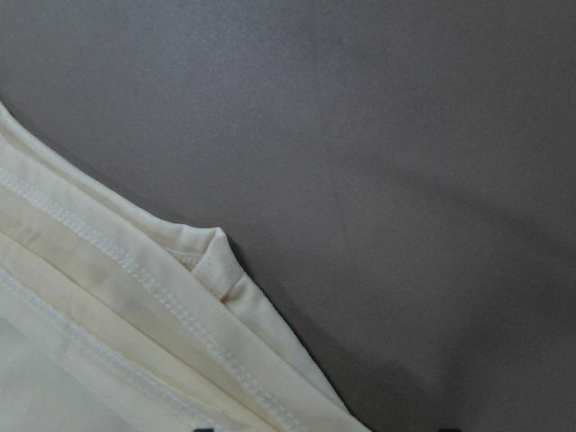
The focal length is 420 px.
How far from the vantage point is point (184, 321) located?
0.172m

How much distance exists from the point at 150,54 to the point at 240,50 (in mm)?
44

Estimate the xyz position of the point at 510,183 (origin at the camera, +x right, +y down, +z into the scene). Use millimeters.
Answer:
(80, -11, 150)

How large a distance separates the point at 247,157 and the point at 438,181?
3.05 inches

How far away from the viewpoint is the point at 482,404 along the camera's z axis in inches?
5.78

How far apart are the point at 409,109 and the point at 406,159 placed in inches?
0.78

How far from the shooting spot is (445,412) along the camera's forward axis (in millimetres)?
150

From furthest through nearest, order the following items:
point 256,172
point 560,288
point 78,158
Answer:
point 78,158 → point 256,172 → point 560,288

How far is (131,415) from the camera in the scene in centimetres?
17.4

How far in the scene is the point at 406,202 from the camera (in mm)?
159

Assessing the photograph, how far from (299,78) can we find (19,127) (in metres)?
0.140

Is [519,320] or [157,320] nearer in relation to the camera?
[519,320]

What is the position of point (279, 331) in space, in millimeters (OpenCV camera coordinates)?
(-4, 46, 163)

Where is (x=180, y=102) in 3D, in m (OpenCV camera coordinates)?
(-0.049, -0.050, 0.186)

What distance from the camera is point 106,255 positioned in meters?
0.186

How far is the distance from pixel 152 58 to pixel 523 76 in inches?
6.12

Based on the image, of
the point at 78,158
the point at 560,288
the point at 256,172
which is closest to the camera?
the point at 560,288

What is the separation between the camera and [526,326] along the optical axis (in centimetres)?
14.5

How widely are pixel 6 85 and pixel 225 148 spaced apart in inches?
5.03

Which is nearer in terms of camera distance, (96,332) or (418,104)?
(418,104)

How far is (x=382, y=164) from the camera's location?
16.2 centimetres

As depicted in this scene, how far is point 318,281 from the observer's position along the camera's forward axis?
165mm

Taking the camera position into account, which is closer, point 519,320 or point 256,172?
point 519,320
